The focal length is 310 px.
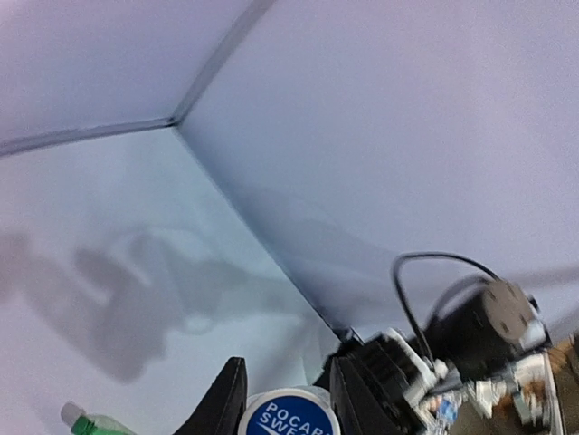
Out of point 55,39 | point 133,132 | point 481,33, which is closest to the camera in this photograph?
point 55,39

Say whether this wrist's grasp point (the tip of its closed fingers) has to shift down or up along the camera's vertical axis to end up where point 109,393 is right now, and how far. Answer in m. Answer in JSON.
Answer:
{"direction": "down", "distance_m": 0.192}

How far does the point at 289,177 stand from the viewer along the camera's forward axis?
0.701 m

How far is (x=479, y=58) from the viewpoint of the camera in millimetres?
456

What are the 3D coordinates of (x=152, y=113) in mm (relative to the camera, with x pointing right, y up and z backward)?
(-342, 252, -706)

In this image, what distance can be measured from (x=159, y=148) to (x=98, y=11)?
0.361 meters

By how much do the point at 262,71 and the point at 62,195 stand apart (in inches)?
19.61

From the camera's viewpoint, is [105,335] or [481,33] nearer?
[105,335]

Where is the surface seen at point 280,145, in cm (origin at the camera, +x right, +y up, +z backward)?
(-1.6, 15.4, -69.1)

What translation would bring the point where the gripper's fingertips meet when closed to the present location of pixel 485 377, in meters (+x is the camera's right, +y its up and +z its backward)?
(0.188, -0.104, -0.130)

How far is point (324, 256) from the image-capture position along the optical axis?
2.350 feet

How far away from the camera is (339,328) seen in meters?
0.743

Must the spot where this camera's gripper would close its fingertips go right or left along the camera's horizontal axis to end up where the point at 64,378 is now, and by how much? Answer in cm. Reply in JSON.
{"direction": "left", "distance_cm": 29.1}

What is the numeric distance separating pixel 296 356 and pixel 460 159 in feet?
1.685

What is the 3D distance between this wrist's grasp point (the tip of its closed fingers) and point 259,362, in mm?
485

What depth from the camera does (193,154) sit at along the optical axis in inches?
29.31

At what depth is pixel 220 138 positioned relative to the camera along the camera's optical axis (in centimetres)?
75.8

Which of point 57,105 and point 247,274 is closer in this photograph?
point 57,105

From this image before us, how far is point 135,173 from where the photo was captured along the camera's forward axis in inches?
22.79

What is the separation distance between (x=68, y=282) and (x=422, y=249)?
0.657 m

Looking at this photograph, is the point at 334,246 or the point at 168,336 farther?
the point at 334,246

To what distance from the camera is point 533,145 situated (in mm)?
452

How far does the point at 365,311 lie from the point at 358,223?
225 millimetres

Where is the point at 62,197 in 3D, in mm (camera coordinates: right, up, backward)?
(-385, 27, -433)

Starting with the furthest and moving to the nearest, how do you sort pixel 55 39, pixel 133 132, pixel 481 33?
pixel 133 132 > pixel 481 33 > pixel 55 39

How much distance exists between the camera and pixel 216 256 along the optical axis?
609 mm

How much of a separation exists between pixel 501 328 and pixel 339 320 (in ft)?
1.990
